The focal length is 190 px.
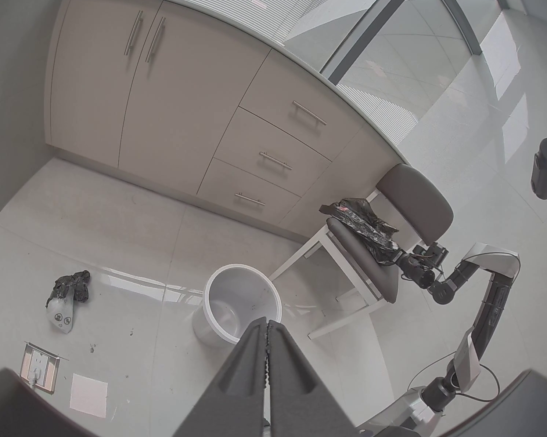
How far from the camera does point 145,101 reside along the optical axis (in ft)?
1.662

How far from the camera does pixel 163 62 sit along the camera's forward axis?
434mm

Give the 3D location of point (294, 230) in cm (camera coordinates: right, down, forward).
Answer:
(11.9, 7.0, 109.4)

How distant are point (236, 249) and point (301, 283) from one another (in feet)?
1.346

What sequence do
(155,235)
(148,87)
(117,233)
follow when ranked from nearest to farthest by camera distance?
(148,87)
(117,233)
(155,235)

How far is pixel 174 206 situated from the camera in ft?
2.805

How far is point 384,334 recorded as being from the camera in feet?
3.346

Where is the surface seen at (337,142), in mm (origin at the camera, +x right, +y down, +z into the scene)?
(259, -309, 724)

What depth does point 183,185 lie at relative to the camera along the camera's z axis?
78.1 centimetres

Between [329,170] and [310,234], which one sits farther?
[310,234]

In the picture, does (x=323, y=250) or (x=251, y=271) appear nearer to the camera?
(x=251, y=271)

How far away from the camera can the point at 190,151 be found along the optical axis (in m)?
0.677

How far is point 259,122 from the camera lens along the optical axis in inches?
25.04

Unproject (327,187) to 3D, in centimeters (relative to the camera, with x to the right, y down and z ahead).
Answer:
(26.2, -14.9, 89.2)

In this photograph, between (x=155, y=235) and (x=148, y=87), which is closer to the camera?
(x=148, y=87)

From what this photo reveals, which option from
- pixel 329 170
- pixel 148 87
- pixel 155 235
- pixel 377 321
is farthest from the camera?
pixel 377 321

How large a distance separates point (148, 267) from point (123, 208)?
30.4cm

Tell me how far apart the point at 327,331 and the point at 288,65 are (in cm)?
102.3

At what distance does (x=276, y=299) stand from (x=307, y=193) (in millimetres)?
537

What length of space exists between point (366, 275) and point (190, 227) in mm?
756

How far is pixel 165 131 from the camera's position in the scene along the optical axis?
59.8cm

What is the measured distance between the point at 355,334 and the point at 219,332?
94.7 cm

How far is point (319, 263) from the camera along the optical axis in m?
1.224
